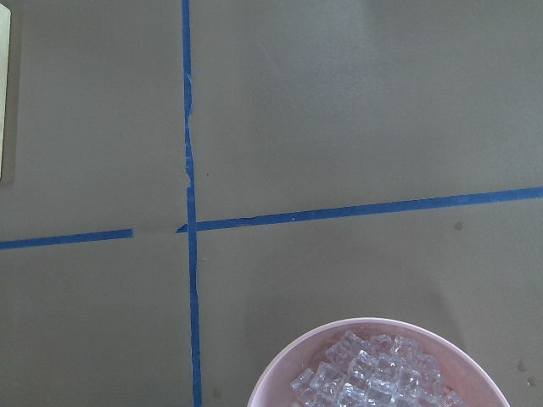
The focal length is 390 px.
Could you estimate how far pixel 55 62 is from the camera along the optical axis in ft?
1.674

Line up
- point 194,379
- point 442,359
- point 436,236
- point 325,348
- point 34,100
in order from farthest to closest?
1. point 34,100
2. point 194,379
3. point 436,236
4. point 325,348
5. point 442,359

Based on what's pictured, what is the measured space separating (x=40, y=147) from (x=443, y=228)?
0.484 metres

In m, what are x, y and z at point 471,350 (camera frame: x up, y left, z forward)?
(-0.139, -0.186, 0.366)

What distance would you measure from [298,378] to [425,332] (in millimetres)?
133

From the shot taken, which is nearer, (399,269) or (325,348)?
(325,348)

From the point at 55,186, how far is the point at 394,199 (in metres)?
0.400

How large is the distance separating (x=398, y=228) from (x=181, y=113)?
0.276 meters

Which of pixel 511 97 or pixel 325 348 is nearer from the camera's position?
pixel 325 348

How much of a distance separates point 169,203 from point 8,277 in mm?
224

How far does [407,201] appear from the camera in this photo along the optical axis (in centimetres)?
39.7

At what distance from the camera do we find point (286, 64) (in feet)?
1.460

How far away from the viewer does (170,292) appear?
0.432 metres

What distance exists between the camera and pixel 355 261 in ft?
1.307

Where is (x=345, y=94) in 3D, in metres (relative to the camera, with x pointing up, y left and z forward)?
(0.117, -0.079, 0.426)

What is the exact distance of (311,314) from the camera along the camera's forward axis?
39.9cm

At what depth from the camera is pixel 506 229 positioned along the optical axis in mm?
376

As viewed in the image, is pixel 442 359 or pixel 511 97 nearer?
pixel 442 359

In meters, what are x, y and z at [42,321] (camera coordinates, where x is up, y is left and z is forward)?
(-0.140, 0.269, 0.458)

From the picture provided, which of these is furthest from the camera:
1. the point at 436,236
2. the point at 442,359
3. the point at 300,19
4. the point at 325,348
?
the point at 300,19

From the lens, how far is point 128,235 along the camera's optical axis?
1.485ft

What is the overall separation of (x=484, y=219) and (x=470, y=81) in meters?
0.142

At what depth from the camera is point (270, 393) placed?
12.90 inches
